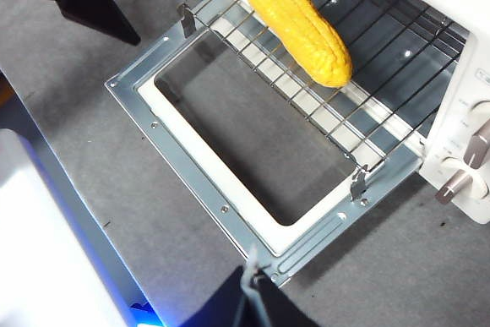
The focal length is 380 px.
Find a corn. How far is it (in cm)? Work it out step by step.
Pixel: (304, 35)
Edge pixels: (287, 50), (324, 18)
Apparent size = √((324 − 287)² + (50 − 18)²) = 49 px
True size ≈ 3.7 cm
Depth = focal length × true size ÷ apparent size = 380 × 3.7 ÷ 49 = 28.7 cm
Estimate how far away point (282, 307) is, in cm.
9.8
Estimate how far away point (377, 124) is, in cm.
33.0
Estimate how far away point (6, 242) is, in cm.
44.2
